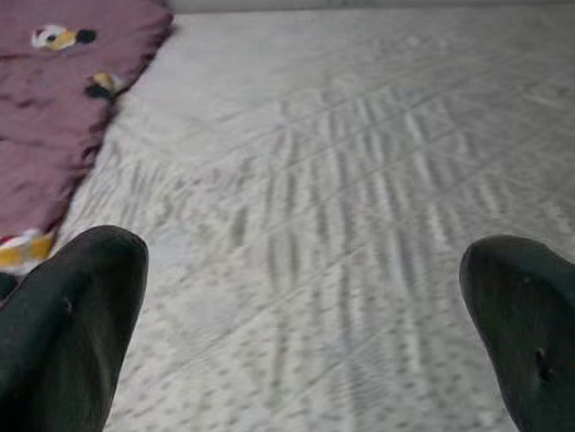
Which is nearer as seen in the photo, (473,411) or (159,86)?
(473,411)

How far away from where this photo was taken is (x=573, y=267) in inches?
3.03

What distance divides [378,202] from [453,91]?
1.249ft

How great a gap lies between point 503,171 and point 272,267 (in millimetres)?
369

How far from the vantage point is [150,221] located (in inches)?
26.02

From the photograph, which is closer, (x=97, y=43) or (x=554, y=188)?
(x=554, y=188)

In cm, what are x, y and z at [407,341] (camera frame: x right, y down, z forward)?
(11.4, 12.1, 49.1)

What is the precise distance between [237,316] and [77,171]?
376 millimetres

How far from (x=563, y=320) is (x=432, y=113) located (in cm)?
84.5

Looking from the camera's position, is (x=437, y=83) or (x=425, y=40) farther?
(x=425, y=40)

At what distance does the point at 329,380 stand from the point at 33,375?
426mm

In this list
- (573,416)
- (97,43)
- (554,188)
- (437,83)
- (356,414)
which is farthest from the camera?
(97,43)

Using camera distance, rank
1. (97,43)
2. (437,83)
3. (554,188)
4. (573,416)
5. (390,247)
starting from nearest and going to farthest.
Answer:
(573,416) < (390,247) < (554,188) < (437,83) < (97,43)

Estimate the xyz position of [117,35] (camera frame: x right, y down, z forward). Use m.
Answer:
(-0.374, -0.395, 1.129)

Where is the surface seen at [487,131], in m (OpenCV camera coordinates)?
(0.314, -0.132, 0.818)

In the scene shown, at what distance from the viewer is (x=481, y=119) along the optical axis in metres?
0.853

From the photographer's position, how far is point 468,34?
3.846 ft

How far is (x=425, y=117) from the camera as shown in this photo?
85.7cm

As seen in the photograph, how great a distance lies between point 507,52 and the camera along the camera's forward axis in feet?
3.550

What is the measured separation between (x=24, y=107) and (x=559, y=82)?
0.963 meters

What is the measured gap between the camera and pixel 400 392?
448mm

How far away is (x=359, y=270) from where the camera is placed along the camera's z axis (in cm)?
57.2

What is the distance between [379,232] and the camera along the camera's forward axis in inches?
24.60
